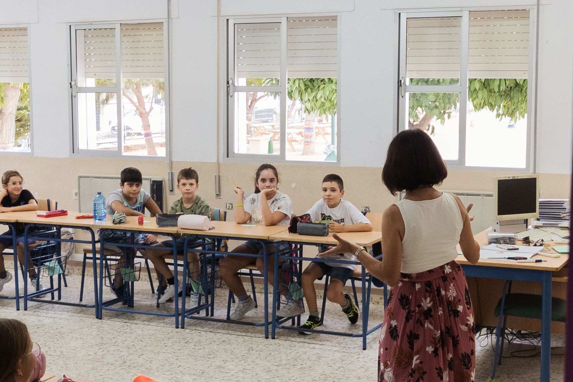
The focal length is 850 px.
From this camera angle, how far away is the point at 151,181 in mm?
8480

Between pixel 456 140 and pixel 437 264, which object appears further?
pixel 456 140

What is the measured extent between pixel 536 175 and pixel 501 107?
1.12 m

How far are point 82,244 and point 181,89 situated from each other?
1923 millimetres

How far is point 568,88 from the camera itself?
7166mm

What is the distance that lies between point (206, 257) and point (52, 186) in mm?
3008

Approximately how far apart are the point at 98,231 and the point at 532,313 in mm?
4235

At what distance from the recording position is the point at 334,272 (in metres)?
6.62

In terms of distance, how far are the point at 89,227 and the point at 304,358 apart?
227cm

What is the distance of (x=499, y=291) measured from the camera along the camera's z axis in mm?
5616

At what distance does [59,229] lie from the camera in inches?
291

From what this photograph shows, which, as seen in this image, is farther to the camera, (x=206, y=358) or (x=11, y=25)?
(x=11, y=25)

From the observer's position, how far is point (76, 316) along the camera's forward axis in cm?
699

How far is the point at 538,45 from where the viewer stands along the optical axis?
23.5 feet

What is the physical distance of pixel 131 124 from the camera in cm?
894

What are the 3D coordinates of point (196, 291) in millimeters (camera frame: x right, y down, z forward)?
(-730, 812, 6845)

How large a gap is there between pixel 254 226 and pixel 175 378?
179 centimetres

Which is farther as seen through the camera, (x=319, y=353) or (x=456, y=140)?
(x=456, y=140)

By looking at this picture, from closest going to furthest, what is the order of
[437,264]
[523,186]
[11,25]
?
[437,264]
[523,186]
[11,25]

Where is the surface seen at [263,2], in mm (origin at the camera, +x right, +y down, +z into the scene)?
(-213, -1793, 8081)

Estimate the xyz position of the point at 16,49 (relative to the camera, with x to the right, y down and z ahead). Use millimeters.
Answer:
(-2954, -1546, 9341)

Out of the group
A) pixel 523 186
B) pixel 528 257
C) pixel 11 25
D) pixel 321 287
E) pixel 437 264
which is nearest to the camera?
pixel 437 264

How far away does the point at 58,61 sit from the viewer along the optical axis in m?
9.06
